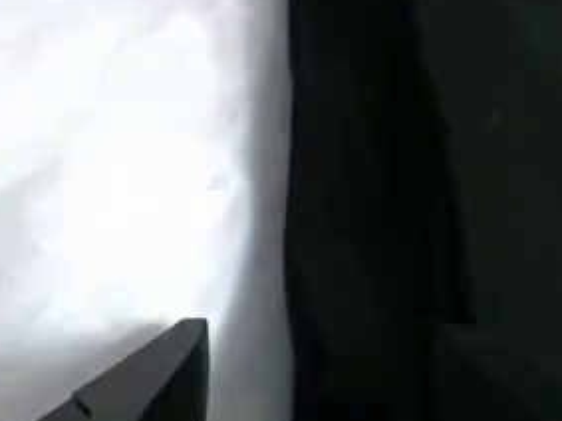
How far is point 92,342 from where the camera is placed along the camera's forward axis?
110 mm

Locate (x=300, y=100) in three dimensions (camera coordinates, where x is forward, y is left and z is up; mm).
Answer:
(152, -4, 26)

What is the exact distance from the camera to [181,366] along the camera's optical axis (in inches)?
3.31

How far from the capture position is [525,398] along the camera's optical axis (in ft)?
0.249

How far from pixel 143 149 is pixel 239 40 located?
38 millimetres

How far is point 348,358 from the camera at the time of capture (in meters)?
0.132

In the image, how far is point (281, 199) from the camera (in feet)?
0.463

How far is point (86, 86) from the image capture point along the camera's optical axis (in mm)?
123

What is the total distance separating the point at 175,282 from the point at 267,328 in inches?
0.84

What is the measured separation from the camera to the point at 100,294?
11.3 cm

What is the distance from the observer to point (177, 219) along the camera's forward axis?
126 mm

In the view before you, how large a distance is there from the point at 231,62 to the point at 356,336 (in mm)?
66

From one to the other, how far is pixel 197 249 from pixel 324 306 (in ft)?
0.098

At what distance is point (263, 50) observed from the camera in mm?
150

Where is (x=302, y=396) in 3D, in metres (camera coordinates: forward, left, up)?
(0.128, -0.004, -0.037)

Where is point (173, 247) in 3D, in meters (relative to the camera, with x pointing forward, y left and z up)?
(0.124, 0.021, -0.007)
